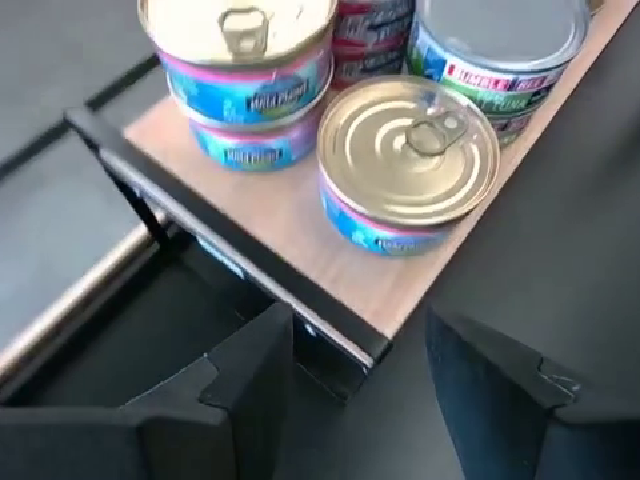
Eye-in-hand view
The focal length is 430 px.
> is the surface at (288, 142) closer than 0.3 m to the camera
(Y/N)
Y.
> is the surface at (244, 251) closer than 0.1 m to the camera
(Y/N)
N.
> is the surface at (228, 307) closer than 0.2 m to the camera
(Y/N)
N.
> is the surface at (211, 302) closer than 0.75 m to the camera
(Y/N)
Y.
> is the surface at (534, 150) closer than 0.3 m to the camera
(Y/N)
N.
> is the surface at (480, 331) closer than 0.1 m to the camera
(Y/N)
Y.
